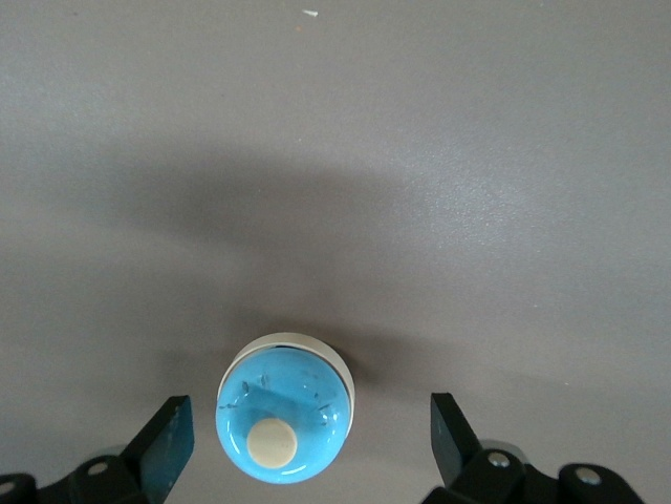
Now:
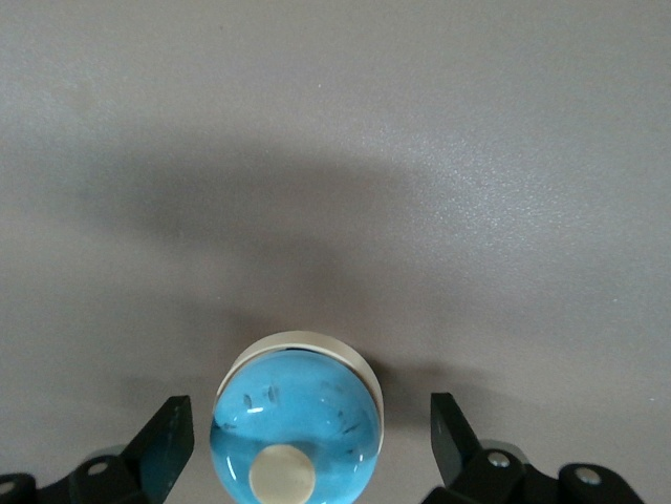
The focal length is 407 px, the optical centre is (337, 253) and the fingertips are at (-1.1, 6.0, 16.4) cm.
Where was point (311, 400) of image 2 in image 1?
[293, 386]
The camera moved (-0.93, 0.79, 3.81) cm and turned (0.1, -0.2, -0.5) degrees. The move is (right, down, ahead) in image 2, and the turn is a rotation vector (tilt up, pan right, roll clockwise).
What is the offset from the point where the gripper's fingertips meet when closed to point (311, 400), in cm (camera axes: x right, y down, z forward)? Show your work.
In image 1: (293, 386)
Lens distortion: small
With the camera's turn undone = (293, 386) rotated by (-0.1, 0.2, 0.5) degrees = (293, 386)
Parallax in x = 293 - 311 = -18 px
Pixels from centre = 293 - 337 = -44 px
Depth = (focal length · move right - pixels from centre · move ahead) / parallax = (407 · (-0.93) - (-44) · 3.81) / (-18) = (-378.51 - (-167.64)) / (-18) = -210.87 / (-18) = 11.7 cm
Right of the camera = (x - centre x) · depth / focal length = (311 - 337) · 11.7 / 407 = -0.7 cm
Down from the camera = (y - centre y) · depth / focal length = (400 - 253) · 11.7 / 407 = 4.2 cm
From the fingertips = (right, down, depth) - fingertips = (-0.7, 4.2, 11.7) - (-1.1, 6.0, 16.4) = (0.4, -1.8, -4.7) cm
Is that point where the fingertips would close? no
